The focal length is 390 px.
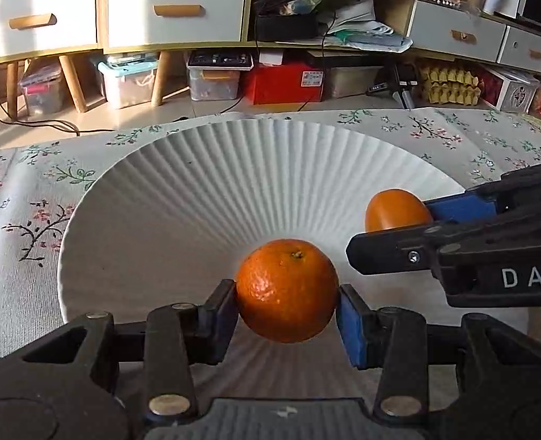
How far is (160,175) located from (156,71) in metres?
0.927

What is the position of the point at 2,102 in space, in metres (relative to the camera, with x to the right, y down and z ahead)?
(-0.788, -0.331, 0.915)

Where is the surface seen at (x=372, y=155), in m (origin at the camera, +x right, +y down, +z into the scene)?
(0.063, -0.039, 0.235)

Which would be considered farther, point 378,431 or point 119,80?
point 119,80

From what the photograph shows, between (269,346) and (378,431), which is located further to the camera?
(269,346)

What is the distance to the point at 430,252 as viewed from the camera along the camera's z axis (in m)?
0.134

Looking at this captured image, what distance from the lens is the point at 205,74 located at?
104.1 cm

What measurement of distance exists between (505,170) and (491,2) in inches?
48.86

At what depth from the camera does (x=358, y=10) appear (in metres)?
1.053

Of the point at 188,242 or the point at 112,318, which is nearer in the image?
the point at 112,318

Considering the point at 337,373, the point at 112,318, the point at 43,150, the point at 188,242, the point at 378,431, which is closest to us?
the point at 378,431

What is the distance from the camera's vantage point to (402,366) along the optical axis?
7.3cm

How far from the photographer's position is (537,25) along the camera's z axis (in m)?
1.164

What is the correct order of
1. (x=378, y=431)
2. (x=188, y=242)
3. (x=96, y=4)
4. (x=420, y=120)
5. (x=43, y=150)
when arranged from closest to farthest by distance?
(x=378, y=431) → (x=188, y=242) → (x=43, y=150) → (x=420, y=120) → (x=96, y=4)

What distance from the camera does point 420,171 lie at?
0.727ft

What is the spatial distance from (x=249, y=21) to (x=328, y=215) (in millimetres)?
916

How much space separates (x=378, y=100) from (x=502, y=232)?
1232 mm

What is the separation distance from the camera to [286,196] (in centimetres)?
22.5

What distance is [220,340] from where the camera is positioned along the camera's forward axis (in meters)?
0.108

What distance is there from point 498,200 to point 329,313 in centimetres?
9.4

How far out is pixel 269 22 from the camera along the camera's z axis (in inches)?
37.65

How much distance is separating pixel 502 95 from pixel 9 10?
1.714m

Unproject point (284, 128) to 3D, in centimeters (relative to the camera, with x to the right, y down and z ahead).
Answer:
(0.9, -5.7, 24.2)
